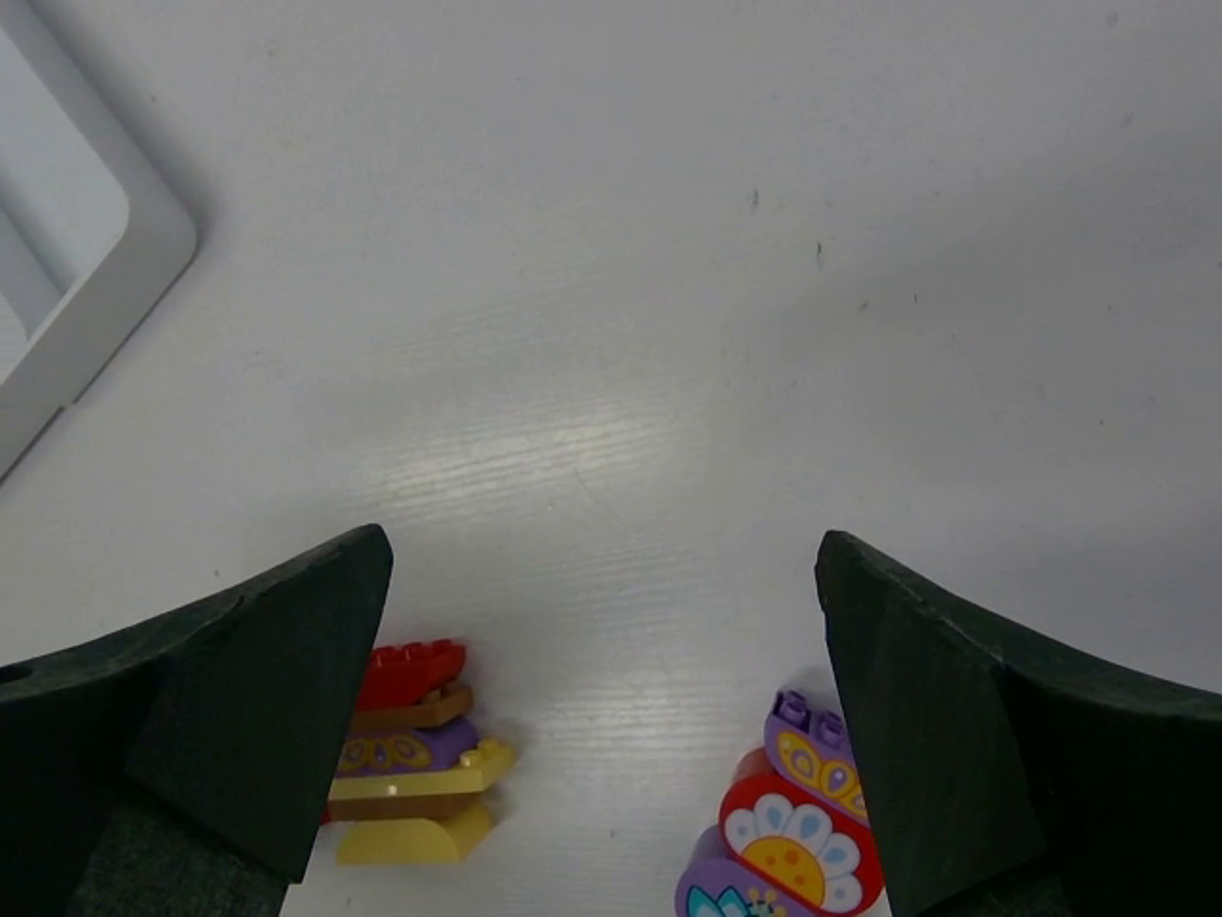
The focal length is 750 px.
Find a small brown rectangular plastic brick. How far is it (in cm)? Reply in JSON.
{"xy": [451, 698], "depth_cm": 32.8}
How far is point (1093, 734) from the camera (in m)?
0.060
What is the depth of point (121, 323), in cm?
39.7
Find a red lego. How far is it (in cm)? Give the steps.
Pixel: (409, 669)
Opposite edges: (406, 645), (413, 704)
Apparent size = √((413 − 406)² + (704 − 645)²) = 59 px
True size ≈ 2.7 cm
Distance from the camera = focal length × true size / apparent size = 750 × 2.7 / 59 = 34.3 cm
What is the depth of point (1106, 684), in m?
0.074
